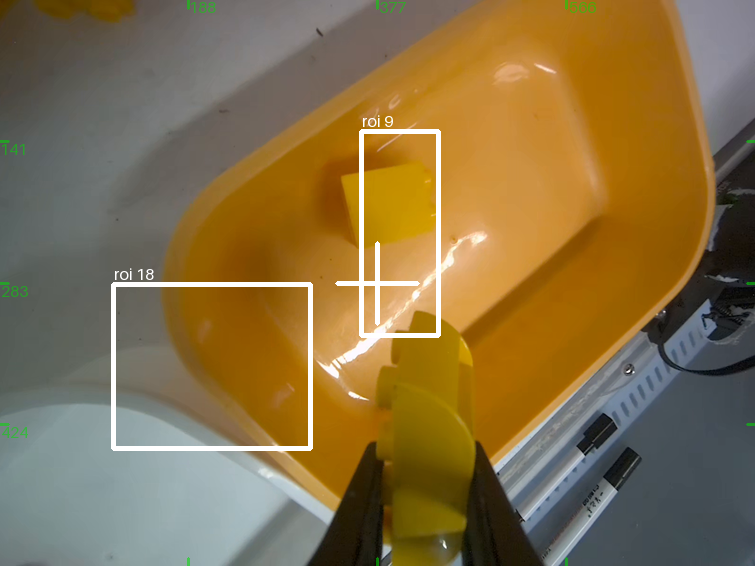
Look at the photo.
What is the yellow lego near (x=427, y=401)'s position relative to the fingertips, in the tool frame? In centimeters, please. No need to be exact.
right: 0 cm, up: 3 cm, back: 1 cm

